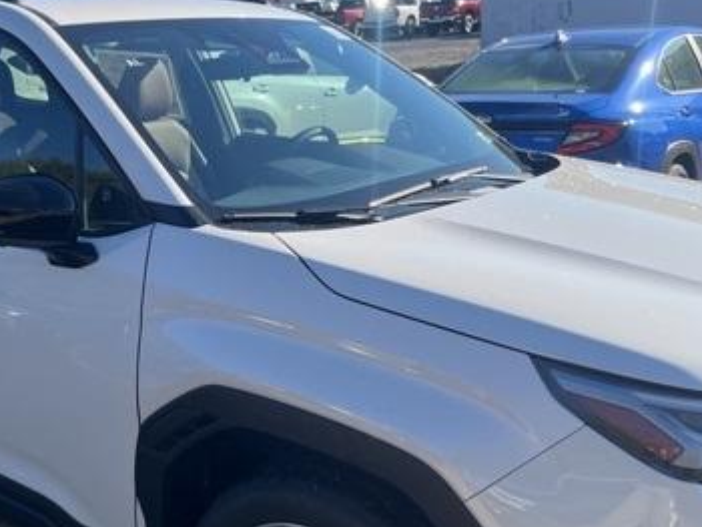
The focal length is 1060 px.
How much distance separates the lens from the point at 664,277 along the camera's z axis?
235 centimetres

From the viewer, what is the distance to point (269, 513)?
91.0 inches

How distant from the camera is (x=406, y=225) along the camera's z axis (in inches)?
101

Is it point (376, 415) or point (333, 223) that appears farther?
point (333, 223)

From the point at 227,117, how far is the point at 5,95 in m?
0.62

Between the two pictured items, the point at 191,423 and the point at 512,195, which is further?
the point at 512,195

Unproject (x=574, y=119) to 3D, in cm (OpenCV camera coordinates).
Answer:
(134, -87, 657)

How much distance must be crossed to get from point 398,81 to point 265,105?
628 millimetres

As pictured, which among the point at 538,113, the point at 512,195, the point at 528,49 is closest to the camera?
the point at 512,195

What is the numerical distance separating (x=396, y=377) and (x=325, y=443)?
21 centimetres

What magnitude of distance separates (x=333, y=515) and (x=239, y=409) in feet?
0.99

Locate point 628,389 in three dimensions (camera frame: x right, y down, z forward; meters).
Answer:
(0.49, 0.23, 1.94)

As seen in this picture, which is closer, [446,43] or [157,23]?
[157,23]

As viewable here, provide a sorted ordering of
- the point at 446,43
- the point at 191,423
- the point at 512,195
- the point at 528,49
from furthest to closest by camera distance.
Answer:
the point at 446,43
the point at 528,49
the point at 512,195
the point at 191,423

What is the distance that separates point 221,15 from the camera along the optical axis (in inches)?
134

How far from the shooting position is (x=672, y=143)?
280 inches

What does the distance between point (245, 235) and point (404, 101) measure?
128 cm

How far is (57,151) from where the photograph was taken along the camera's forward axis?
8.87 feet

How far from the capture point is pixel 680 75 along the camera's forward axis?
7728 millimetres

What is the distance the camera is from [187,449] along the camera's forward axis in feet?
7.84

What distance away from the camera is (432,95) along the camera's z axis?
3692mm

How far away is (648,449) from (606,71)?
570 cm

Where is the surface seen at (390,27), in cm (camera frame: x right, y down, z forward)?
(170, -1046, 4763)
